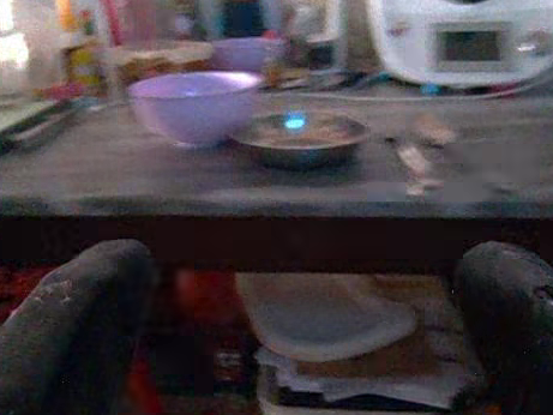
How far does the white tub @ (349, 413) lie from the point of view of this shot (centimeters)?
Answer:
74.9 centimeters
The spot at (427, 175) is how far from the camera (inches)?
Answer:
16.5 inches
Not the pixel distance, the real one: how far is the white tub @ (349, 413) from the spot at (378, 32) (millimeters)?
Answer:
579 millimeters
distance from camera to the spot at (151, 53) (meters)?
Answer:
0.710 meters
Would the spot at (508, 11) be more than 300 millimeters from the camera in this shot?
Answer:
Yes
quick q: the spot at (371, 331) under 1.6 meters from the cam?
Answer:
Yes
